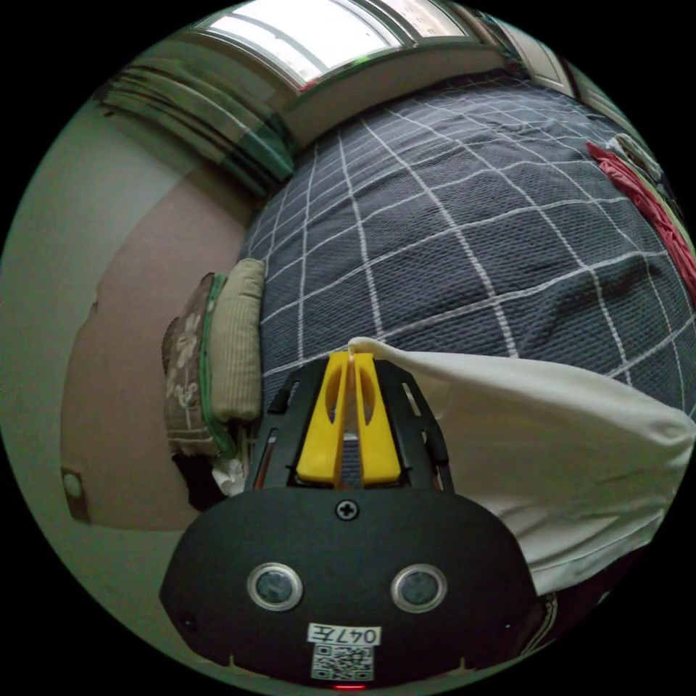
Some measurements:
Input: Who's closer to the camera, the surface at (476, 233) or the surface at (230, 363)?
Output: the surface at (476, 233)
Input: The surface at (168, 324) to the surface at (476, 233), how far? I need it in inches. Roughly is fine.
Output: 40 inches
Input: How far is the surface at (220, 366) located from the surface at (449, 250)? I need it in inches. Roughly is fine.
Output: 21 inches
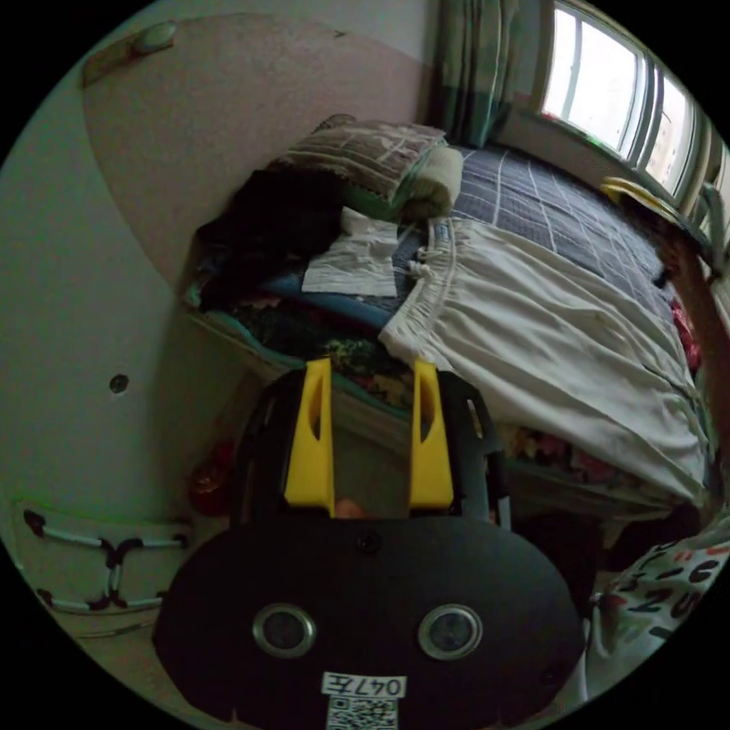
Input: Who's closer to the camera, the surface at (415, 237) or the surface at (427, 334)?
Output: the surface at (427, 334)
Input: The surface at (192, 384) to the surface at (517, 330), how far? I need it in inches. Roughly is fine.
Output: 30 inches
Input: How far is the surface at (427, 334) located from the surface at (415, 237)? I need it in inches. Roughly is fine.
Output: 11 inches
